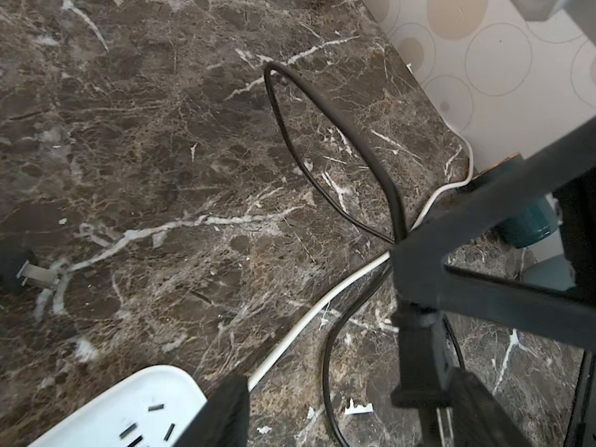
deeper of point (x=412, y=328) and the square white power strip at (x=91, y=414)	The square white power strip at (x=91, y=414).
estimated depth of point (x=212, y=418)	8 centimetres.
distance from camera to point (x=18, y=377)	21 centimetres.
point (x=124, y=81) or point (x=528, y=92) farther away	Point (x=528, y=92).
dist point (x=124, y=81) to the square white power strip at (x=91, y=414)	23 centimetres.
